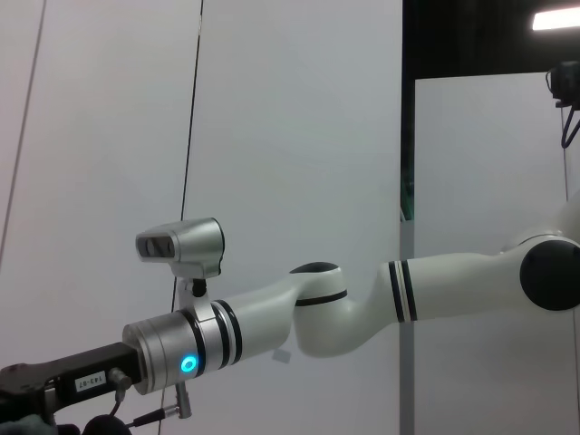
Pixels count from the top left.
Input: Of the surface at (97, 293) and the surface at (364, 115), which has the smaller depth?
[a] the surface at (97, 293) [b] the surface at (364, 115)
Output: a
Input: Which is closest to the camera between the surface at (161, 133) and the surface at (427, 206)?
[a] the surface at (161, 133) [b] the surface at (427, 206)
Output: a
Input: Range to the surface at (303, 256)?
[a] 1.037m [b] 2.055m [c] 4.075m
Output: a
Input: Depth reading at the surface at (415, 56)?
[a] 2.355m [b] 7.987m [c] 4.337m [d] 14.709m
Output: c
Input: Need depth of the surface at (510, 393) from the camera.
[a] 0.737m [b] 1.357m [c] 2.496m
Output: b
